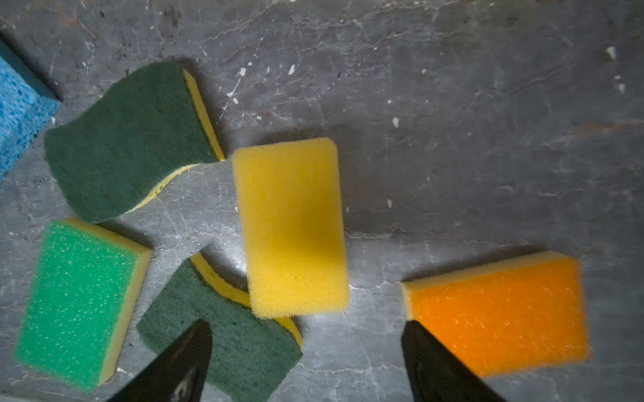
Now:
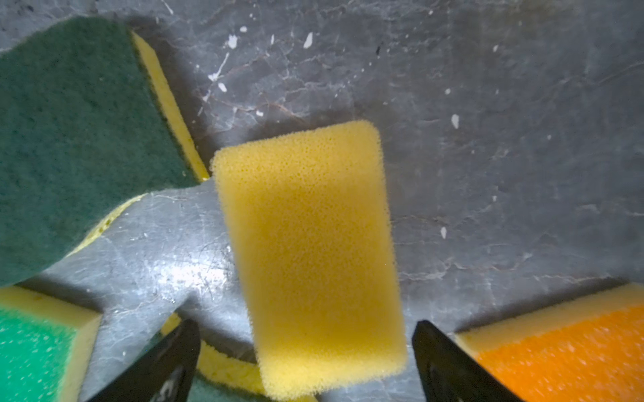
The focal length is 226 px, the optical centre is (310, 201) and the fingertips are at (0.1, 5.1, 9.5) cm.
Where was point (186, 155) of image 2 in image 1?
[211, 143]
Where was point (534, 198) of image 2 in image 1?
[460, 179]
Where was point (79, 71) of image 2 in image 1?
[154, 93]
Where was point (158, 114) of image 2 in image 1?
[195, 117]
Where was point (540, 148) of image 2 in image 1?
[462, 142]
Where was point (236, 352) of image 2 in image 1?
[239, 285]
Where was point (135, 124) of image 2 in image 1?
[183, 123]
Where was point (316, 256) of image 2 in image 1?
[291, 222]
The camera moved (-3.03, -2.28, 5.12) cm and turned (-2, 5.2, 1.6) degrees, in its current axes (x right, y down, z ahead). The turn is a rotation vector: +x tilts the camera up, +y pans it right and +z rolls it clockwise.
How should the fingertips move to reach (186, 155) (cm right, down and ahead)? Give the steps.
In image 1: (211, 143)
Lens distortion: small, but non-square pixels can throw off triangulation
Depth ~ 9.9 cm
Right of the camera = (x - centre x) * depth / focal length = (186 - 310) * 9.9 / 226 = -5.4 cm
Down from the camera = (y - centre y) * depth / focal length = (155 - 201) * 9.9 / 226 = -2.0 cm
Offset = (right, down, depth) - fingertips = (-5.4, -2.0, 9.9) - (0.1, 5.1, 9.5) = (-5.5, -7.1, 0.4) cm
Between the fingers? no
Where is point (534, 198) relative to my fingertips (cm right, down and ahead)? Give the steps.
In image 1: (460, 179)
Lens distortion: small
Corrected for the turn = (460, 179) rotated by (2, -5.2, -1.6) degrees = (432, 169)
Disparity in x = 432 - 534 = -102 px
Pixels from centre = 432 - 310 = 122 px
Depth = (focal length * move right - pixels from centre * move ahead) / disparity = (226 * (-3.03) - 122 * 5.12) / (-102) = (-684.78 - 624.64) / (-102) = -1309.42 / (-102) = 12.8 cm
Right of the camera = (x - centre x) * depth / focal length = (534 - 310) * 12.8 / 226 = 12.7 cm
Down from the camera = (y - centre y) * depth / focal length = (198 - 201) * 12.8 / 226 = -0.2 cm
Offset = (right, down, depth) - fingertips = (12.7, -0.2, 12.8) - (0.1, 5.1, 9.5) = (12.6, -5.3, 3.3) cm
Between the fingers? no
